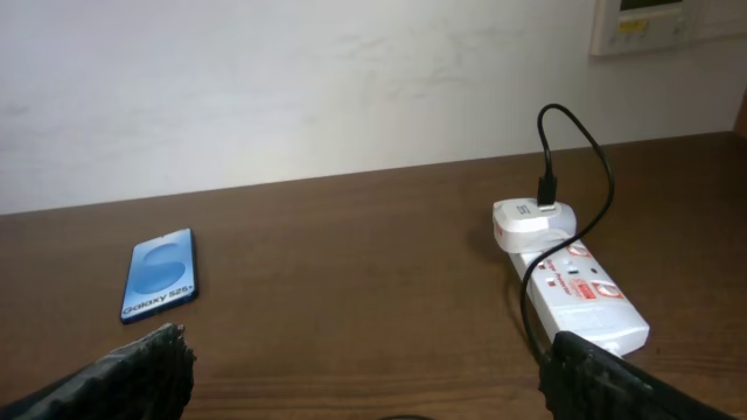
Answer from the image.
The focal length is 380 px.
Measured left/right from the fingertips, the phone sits 23.4 cm to the left.
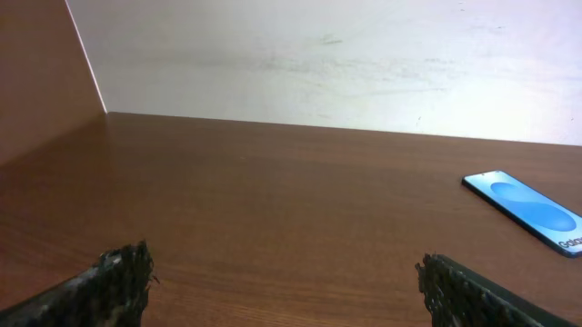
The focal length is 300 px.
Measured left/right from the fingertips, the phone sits 31.5 cm to the right.
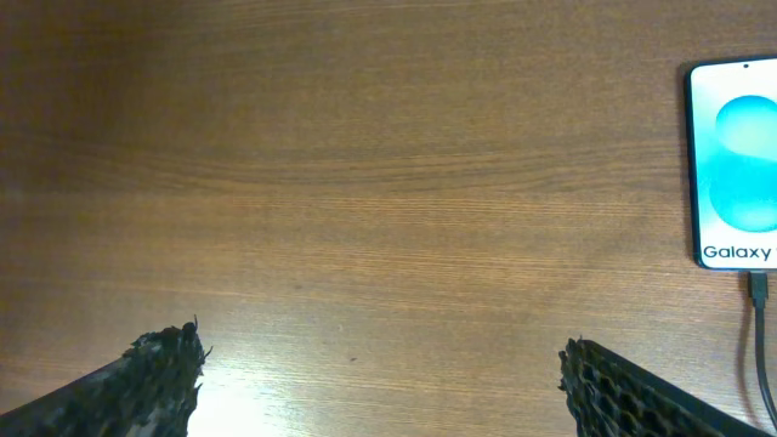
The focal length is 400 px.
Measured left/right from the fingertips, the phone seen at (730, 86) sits 26.1 cm to the right.
